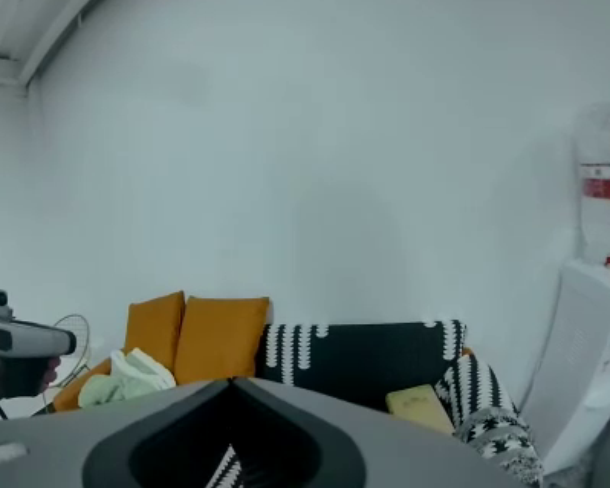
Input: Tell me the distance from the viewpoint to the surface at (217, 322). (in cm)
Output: 87.4 cm
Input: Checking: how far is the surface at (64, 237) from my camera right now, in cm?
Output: 114.7 cm
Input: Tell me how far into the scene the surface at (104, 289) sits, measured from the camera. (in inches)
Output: 43.8 in
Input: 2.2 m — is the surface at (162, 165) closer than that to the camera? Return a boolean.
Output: true
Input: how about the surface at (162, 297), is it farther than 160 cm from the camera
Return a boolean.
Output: false
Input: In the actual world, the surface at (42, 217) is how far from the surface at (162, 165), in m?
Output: 1.466 m
